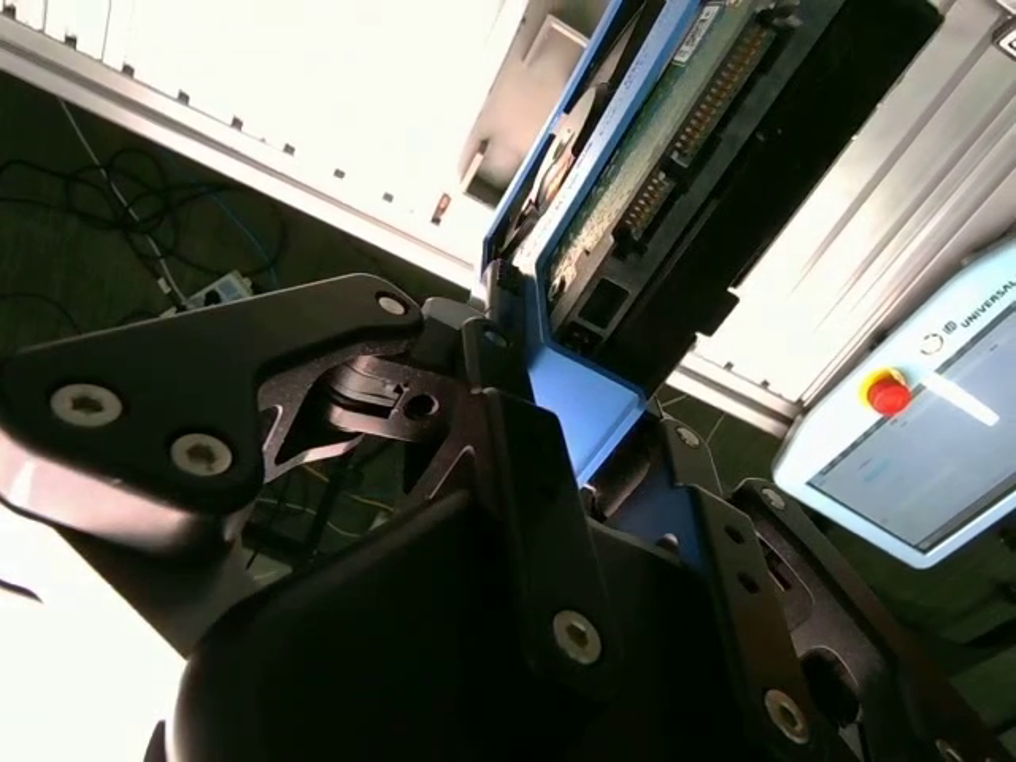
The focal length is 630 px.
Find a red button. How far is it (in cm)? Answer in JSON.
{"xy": [886, 396], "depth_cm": 49.4}
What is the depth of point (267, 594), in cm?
6.3
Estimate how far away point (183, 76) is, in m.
0.439
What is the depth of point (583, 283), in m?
0.126
